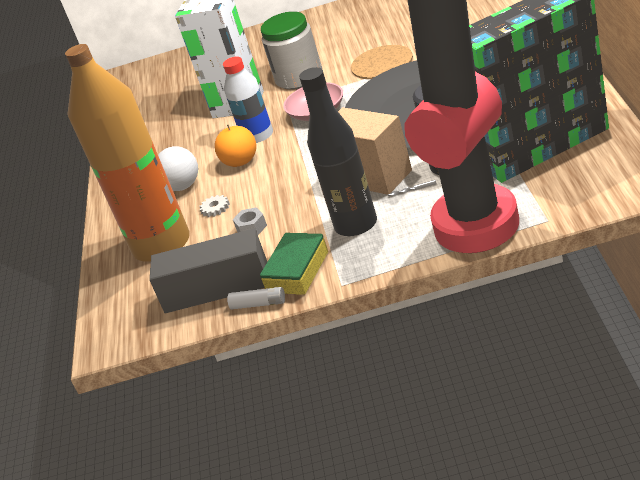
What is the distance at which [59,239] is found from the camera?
309.8 cm

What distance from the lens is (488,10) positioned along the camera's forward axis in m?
1.840

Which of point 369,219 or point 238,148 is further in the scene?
point 238,148

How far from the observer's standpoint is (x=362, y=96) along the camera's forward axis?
1.691 meters

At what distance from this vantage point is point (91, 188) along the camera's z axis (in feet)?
5.607

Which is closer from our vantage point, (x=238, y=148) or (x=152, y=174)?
(x=152, y=174)

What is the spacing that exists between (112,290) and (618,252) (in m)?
1.211

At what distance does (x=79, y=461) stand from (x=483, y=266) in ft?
4.372

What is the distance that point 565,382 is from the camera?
2.171m

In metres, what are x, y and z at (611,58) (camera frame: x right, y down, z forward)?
(0.509, -0.317, 1.888)

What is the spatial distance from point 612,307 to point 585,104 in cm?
96.9

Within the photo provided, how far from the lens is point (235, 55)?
170.5 centimetres

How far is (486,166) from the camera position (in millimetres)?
1297

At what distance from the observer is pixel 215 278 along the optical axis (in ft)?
4.508

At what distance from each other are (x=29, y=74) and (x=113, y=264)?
2.767 metres

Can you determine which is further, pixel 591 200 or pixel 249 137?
pixel 249 137

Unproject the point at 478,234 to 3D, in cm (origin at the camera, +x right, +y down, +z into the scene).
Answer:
(19.3, -0.7, 131.3)
